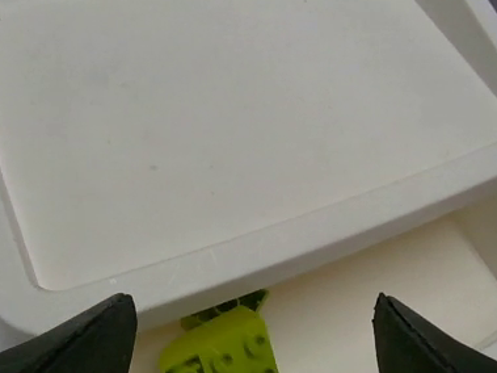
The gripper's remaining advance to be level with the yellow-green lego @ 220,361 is 2.0 cm.
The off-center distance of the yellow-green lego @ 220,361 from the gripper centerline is 1.7 cm left.
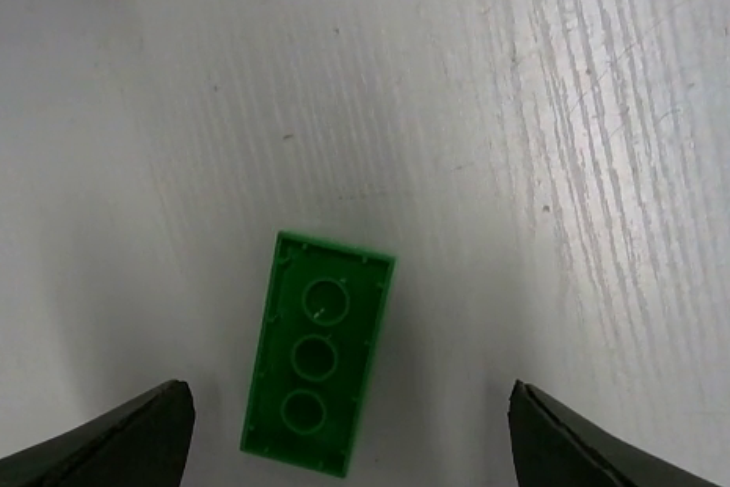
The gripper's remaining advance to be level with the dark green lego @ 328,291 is 3.1 cm.
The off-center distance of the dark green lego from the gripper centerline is 0.7 cm left.
